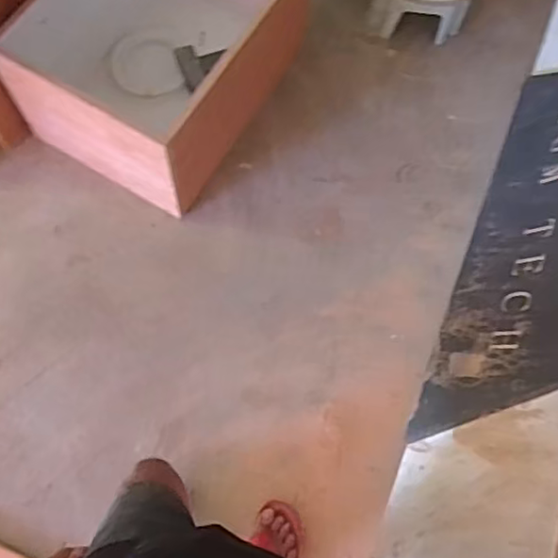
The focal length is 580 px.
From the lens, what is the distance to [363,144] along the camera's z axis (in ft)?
5.29

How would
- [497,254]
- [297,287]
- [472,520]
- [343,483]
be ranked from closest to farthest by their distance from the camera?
1. [472,520]
2. [497,254]
3. [343,483]
4. [297,287]

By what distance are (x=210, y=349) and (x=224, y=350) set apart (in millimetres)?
34

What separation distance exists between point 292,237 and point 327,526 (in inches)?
26.97

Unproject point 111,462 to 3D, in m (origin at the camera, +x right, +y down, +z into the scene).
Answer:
(-0.381, 0.414, 1.332)

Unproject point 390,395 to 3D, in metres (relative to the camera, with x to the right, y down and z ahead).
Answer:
(0.257, 0.268, 1.397)

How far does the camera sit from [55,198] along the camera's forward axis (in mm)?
1512

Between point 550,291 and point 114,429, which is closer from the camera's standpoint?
point 550,291

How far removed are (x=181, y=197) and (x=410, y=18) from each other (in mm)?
882

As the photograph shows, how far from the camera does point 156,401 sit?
137.0cm

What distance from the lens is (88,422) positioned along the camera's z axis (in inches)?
53.20

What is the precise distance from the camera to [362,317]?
1474 mm

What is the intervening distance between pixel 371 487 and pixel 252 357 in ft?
1.27

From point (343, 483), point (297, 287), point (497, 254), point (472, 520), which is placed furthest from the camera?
point (297, 287)

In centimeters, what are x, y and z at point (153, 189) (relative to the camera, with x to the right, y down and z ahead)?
(-30.6, -21.6, 138.6)

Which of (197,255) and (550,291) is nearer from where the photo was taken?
(550,291)

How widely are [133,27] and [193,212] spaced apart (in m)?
0.55

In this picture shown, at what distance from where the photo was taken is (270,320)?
1.44 m

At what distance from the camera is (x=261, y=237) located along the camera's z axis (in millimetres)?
1524

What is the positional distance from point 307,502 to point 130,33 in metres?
1.28

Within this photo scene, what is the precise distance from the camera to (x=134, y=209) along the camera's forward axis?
1502mm

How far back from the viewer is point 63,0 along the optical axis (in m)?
1.37

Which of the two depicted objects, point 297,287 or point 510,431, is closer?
point 510,431
